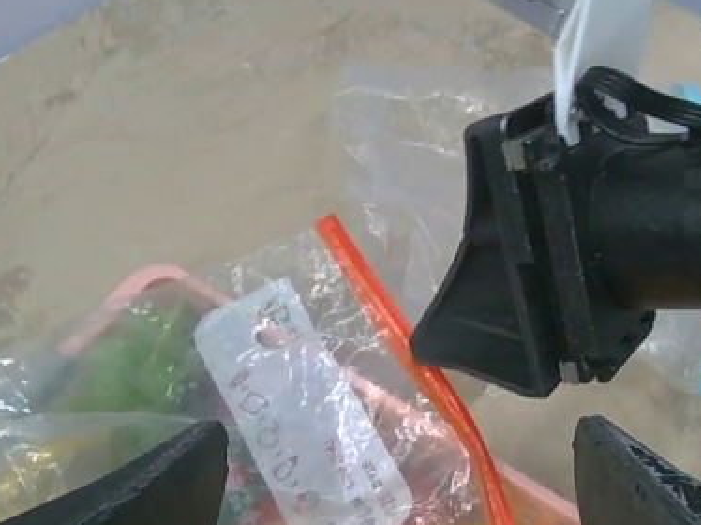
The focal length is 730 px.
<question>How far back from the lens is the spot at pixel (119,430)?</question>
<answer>31.8 centimeters</answer>
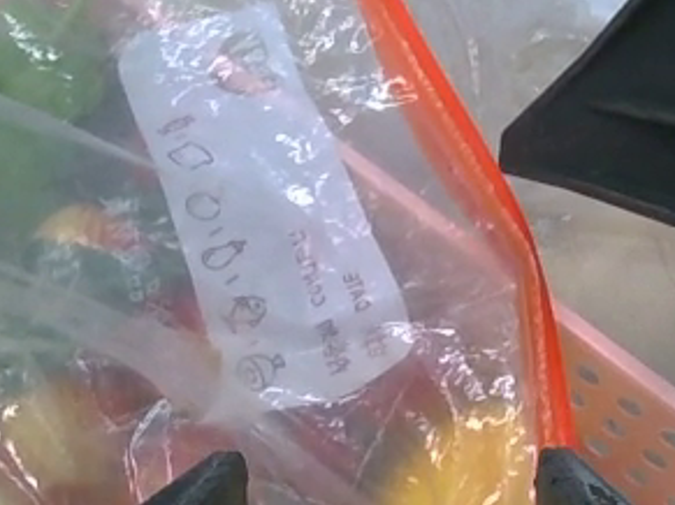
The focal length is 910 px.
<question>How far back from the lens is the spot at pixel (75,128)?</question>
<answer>27.0 centimeters</answer>
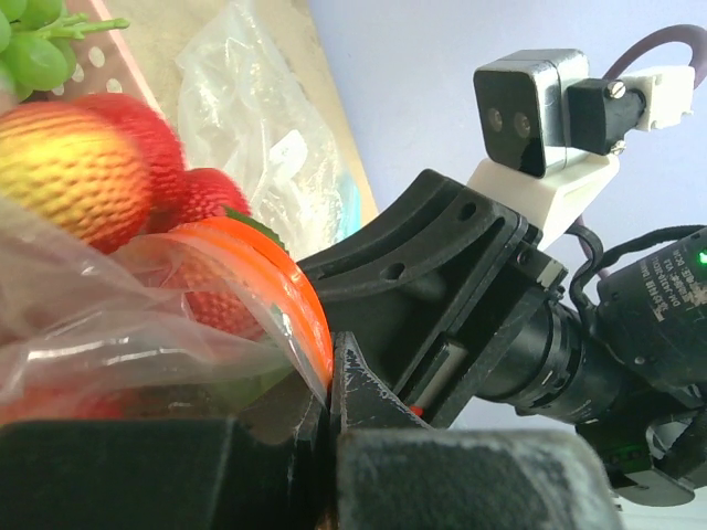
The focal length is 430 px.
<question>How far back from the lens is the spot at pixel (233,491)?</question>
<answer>3.7 centimeters</answer>
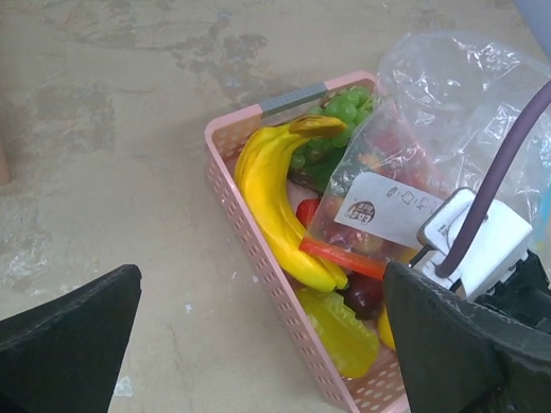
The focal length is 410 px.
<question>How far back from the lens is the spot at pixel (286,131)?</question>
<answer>39.3 centimeters</answer>
